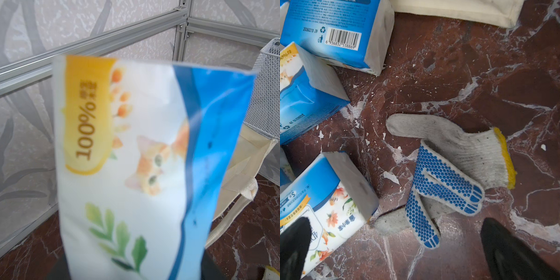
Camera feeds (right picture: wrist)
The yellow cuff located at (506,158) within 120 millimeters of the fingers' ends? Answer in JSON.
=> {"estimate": false}
